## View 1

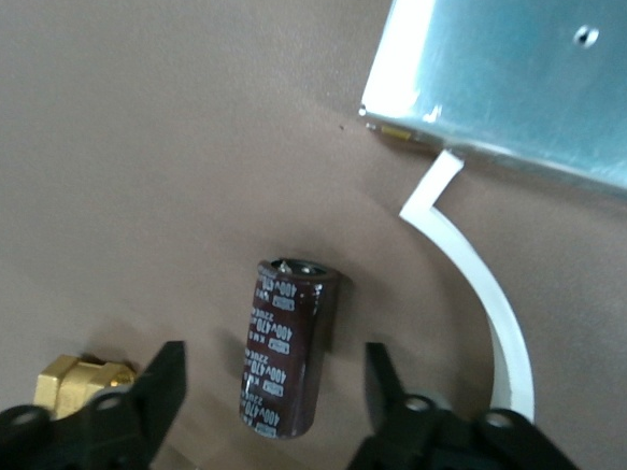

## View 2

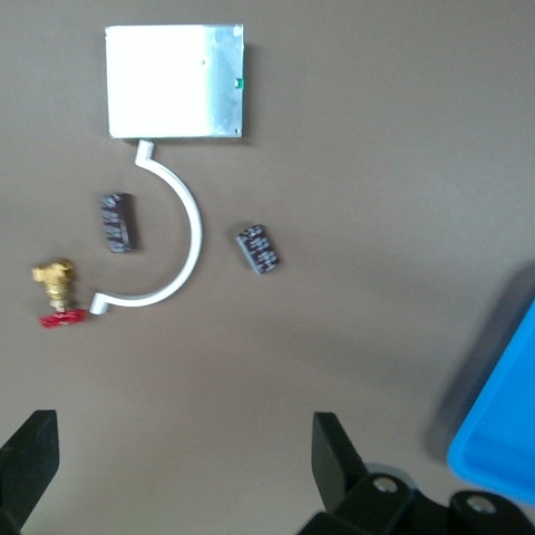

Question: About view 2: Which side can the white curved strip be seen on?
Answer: left

